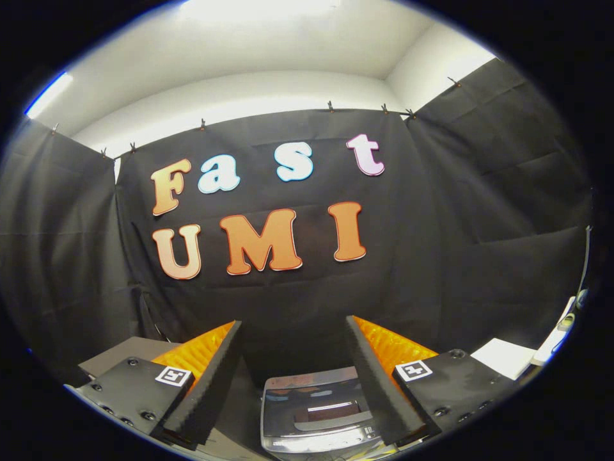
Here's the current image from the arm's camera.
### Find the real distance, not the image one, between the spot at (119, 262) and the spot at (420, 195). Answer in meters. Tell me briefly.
The real-world distance between the spot at (119, 262) and the spot at (420, 195) is approximately 1.830 meters.

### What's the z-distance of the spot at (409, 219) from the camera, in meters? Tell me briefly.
Measured from the camera, the spot at (409, 219) is 1.068 meters away.

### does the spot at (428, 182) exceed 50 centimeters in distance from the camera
Yes

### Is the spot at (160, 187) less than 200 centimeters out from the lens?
Yes

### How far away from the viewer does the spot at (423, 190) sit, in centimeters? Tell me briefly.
From the lens, the spot at (423, 190) is about 108.4 centimeters away.

